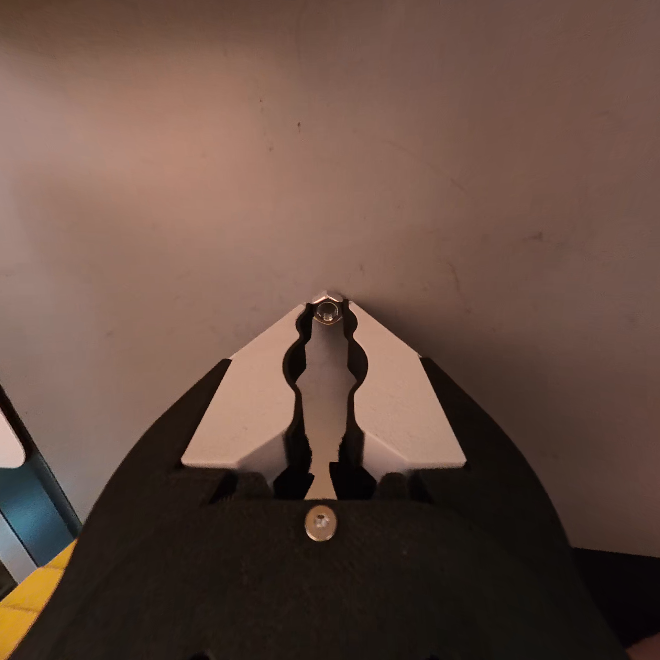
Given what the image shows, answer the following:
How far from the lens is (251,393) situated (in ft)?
0.268

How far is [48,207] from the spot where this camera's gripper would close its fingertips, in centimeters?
18.3

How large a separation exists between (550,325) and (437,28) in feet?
0.456

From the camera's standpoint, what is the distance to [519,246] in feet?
0.427

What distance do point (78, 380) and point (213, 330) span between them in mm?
133

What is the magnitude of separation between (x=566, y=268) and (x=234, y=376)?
15.3 centimetres

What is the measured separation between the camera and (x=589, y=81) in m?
0.107

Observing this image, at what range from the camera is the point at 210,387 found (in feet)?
0.275

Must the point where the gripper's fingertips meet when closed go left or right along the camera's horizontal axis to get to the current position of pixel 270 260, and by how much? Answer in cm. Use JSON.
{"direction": "left", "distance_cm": 3.3}

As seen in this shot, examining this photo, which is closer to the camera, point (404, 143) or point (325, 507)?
point (325, 507)

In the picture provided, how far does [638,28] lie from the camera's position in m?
0.100

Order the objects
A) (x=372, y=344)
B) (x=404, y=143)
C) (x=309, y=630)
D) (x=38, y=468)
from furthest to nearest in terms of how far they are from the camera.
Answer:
1. (x=38, y=468)
2. (x=404, y=143)
3. (x=372, y=344)
4. (x=309, y=630)

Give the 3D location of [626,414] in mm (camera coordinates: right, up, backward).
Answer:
(156, -44, -146)

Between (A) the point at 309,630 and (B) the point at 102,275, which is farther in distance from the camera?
(B) the point at 102,275

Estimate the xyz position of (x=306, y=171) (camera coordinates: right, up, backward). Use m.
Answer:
(-0.012, 0.078, -0.137)

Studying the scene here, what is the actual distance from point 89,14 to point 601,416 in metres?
0.326

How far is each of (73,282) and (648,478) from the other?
36.9cm

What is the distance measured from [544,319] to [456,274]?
4.9cm

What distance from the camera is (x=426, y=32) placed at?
4.39 inches

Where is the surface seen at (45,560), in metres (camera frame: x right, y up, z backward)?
(-0.335, -0.272, -0.327)

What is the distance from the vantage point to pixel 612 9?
100mm

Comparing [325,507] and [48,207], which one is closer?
[325,507]

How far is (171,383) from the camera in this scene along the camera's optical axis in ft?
0.652

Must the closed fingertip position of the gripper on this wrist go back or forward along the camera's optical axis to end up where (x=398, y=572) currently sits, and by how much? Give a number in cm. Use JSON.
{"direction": "back", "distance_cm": 10.8}

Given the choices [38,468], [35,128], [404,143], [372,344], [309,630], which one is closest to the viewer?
[309,630]

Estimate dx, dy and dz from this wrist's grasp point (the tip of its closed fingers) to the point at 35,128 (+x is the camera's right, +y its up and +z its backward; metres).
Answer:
(-0.164, 0.099, -0.002)

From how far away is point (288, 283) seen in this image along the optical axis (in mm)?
158
